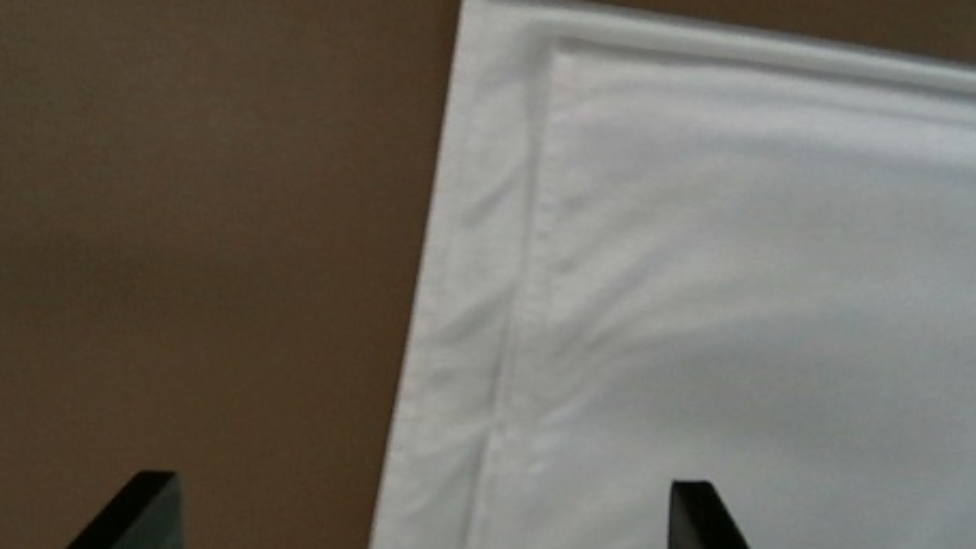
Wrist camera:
How far left or right of the fingertips is the cloth near (814, 324)?
right 15.7 cm

Forward gap along the gripper's pointing direction between gripper tips and the cloth near (814, 324)?
19.9 cm

